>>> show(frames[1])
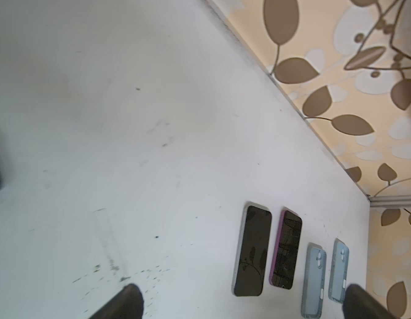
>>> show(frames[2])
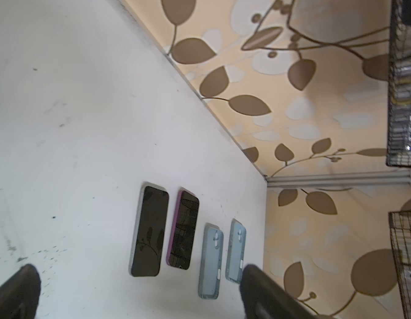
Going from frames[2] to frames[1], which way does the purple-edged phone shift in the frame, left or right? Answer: right
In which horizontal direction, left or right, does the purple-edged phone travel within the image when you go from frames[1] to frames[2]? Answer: left
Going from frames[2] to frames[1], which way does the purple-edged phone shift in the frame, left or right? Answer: right
